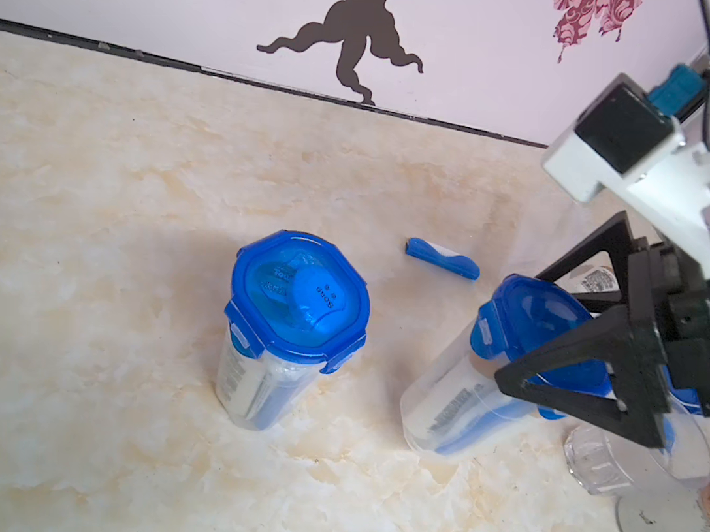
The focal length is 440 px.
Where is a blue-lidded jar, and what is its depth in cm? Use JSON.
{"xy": [299, 308], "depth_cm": 24.9}
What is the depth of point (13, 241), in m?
0.367
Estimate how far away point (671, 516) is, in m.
0.387
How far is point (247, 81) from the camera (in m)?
0.619
